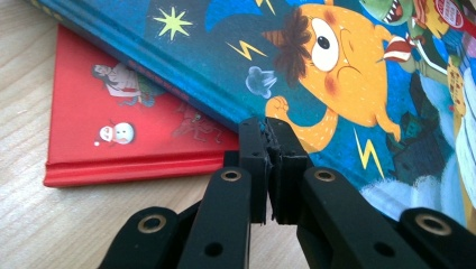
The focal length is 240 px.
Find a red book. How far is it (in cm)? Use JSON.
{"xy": [129, 136], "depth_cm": 10.8}
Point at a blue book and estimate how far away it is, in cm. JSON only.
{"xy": [350, 67], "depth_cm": 15.8}
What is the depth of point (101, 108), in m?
0.11
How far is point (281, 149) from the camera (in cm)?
7.9
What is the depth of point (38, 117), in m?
0.11
